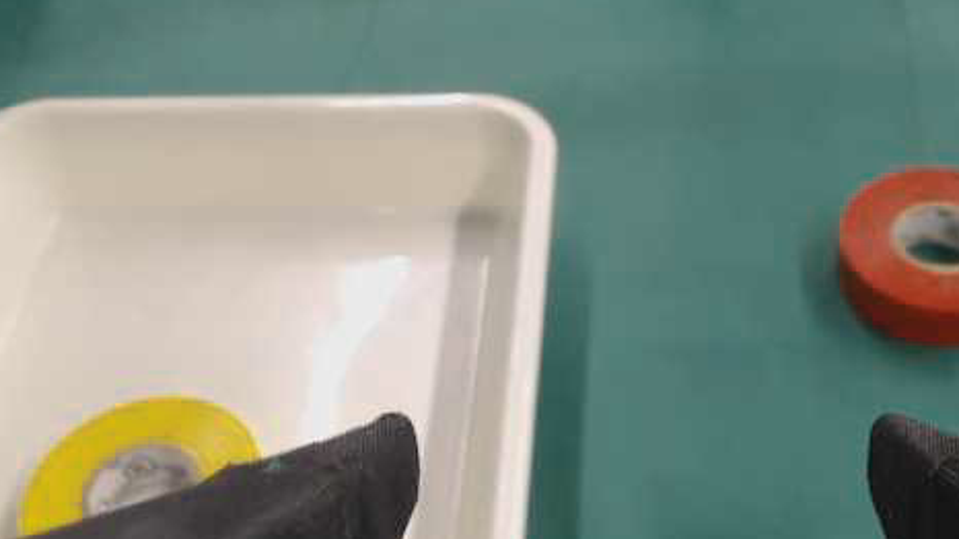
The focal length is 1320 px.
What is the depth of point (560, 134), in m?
0.56
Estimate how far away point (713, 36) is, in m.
0.60
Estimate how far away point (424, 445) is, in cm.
45.2
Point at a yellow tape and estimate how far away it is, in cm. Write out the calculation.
Pixel: (145, 449)
Edge pixels: (29, 486), (236, 417)
Size in pixels = sqrt((236 - 29)^2 + (486 - 417)^2) = 218 px
True size ≈ 6.7 cm
Distance = focal length * true size / size in pixels = 1320 * 6.7 / 218 = 40.6 cm
